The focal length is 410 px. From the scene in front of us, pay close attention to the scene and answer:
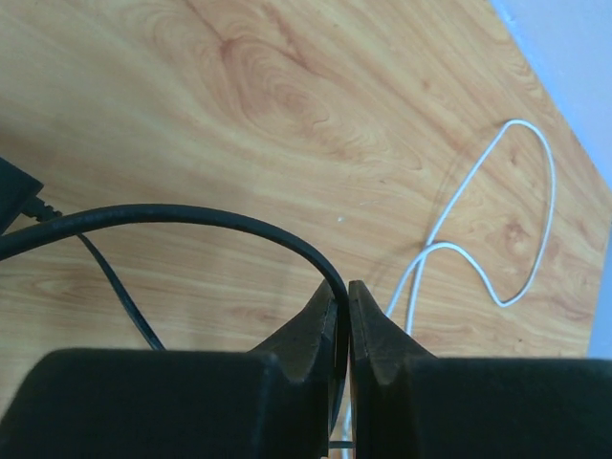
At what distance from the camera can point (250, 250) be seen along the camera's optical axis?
0.192 m

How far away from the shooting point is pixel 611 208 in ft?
2.001

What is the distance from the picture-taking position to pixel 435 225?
11.10 inches

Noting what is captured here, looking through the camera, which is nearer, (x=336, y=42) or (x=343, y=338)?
(x=343, y=338)

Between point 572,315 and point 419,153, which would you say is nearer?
point 419,153

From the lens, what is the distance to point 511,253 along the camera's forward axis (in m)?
0.377

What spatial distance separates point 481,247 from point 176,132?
26.7 cm

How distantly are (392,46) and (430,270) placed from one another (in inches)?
5.93

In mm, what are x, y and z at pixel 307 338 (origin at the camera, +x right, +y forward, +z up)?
(0, 88, -23)

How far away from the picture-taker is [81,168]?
0.147 meters

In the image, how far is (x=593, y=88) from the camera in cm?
37.4

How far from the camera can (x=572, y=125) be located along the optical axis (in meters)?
0.446

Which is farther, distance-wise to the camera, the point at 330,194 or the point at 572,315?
the point at 572,315

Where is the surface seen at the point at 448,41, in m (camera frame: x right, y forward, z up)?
(0.097, 0.275, 0.129)

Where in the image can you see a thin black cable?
(220, 222)

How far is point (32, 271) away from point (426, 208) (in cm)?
22.1

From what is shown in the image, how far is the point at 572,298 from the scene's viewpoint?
1.706 feet

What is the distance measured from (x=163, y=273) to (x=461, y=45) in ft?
0.833
